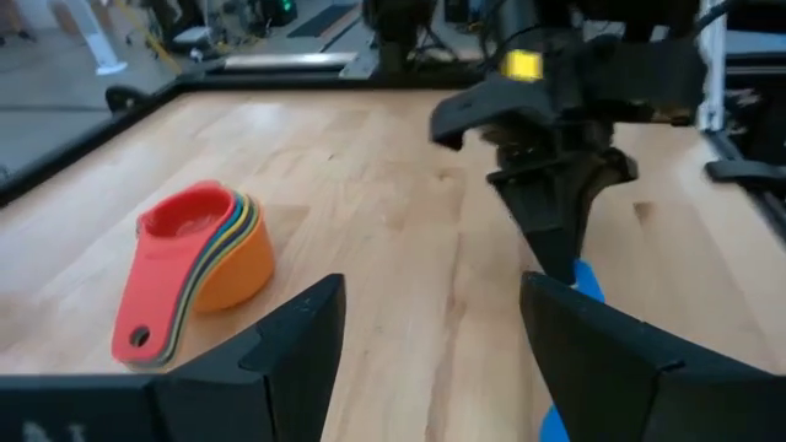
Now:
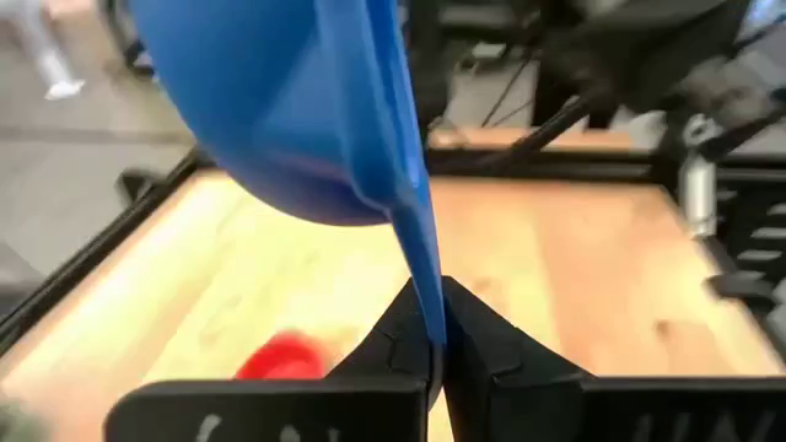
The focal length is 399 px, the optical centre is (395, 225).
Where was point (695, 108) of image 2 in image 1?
moved
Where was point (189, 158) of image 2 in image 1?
[176, 81]
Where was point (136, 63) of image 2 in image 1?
[178, 39]
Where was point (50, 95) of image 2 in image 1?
[99, 71]
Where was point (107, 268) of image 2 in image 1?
[81, 165]
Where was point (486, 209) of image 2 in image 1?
hidden
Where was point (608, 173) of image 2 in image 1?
hidden
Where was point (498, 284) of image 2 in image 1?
[462, 173]
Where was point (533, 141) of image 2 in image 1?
hidden
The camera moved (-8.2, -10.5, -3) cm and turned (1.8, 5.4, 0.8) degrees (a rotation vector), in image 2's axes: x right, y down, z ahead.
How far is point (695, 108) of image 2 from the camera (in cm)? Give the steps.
In image 1: it moved, so can't triangulate
Depth by eye ≈ 19.7 cm
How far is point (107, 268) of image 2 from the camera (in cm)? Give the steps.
In image 1: (81, 165)
Lens distortion: small
With the camera's turn undone = (81, 165) rotated by (-1.8, -5.4, -0.8) degrees = (16, 178)
Disparity in x = 16 - 107 = -91 px
Pixels from centre = 16 - 395 = -379 px
Depth = (focal length · move right - pixels from centre · move ahead) / disparity = (399 · (-8.2) - (-379) · (-3)) / (-91) = (-3271.8 - 1137) / (-91) = -4408.8 / (-91) = 48.4 cm
